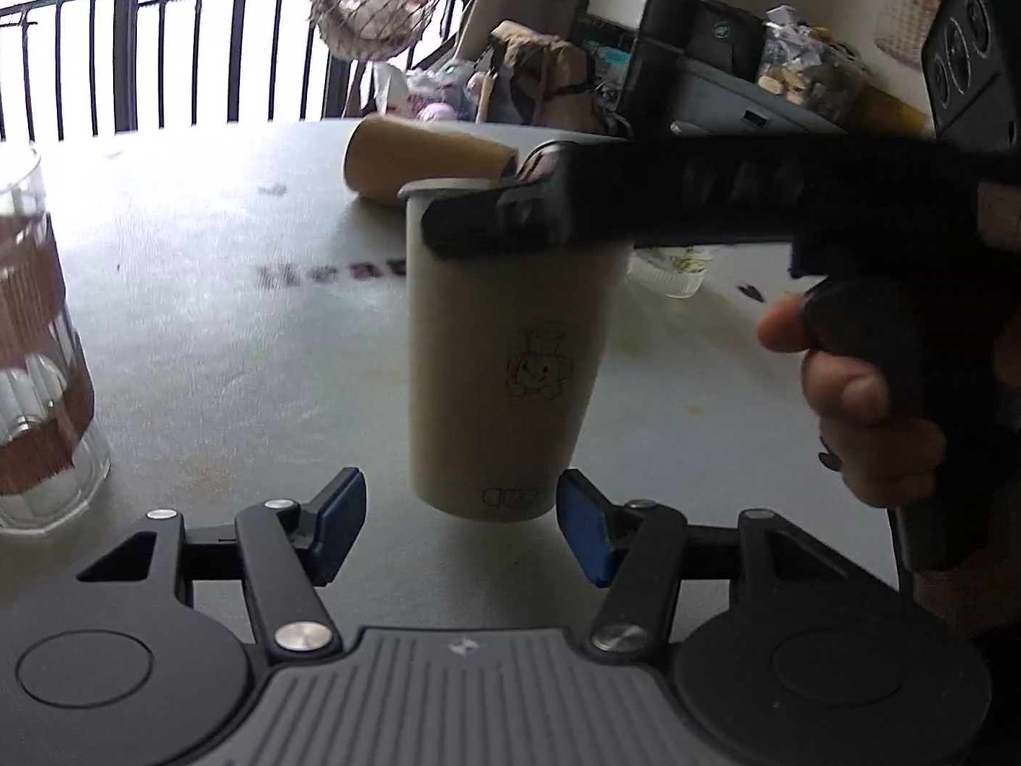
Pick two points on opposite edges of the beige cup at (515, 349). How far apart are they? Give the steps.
Physical size ≈ 5.5 cm
Edges: (409, 352), (604, 347)
Apparent size = √((604 − 409)² + (352 − 347)²) = 195 px
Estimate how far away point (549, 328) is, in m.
0.136
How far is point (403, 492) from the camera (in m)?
0.212
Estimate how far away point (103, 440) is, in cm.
18.5
